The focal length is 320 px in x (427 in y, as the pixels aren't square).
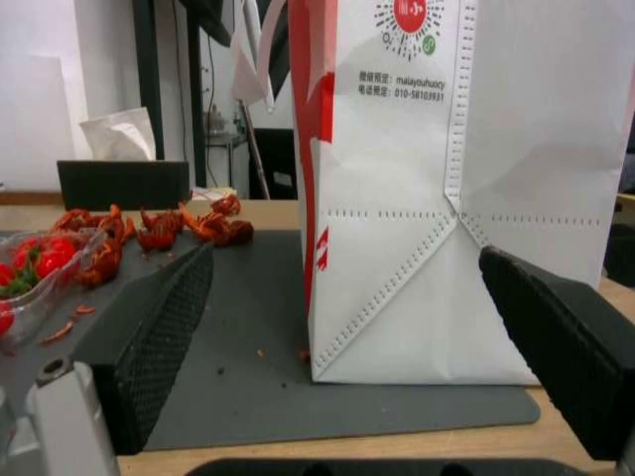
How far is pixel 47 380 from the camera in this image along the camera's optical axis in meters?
0.066

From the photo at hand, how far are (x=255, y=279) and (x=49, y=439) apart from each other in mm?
330

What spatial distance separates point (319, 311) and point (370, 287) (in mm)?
38

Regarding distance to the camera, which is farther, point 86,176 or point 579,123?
point 86,176

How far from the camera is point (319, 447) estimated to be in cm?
19.5

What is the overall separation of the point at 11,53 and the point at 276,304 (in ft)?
2.362

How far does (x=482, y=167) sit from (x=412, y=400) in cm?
13.2

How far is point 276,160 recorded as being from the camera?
2.608 m

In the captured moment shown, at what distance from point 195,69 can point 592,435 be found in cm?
134.7

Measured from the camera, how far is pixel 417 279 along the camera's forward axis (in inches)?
8.89

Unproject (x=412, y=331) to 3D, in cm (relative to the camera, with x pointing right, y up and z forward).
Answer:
(6.7, -5.3, 23.2)

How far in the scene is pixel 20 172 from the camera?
0.687 metres

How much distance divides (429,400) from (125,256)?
412 millimetres

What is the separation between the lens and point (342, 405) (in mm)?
223

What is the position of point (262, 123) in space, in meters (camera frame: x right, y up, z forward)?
(-0.474, 0.696, 2.639)

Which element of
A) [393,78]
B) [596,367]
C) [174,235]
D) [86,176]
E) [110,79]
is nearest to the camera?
[596,367]

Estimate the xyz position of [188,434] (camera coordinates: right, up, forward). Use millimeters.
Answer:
(-83, -94, 199)

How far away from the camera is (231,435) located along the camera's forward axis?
200 mm

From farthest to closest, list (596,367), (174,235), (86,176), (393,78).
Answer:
(86,176) > (174,235) > (393,78) > (596,367)

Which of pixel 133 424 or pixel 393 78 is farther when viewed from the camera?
pixel 393 78

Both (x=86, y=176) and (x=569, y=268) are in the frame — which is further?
(x=86, y=176)

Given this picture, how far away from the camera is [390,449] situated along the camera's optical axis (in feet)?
0.645

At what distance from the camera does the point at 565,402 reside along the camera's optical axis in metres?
0.085
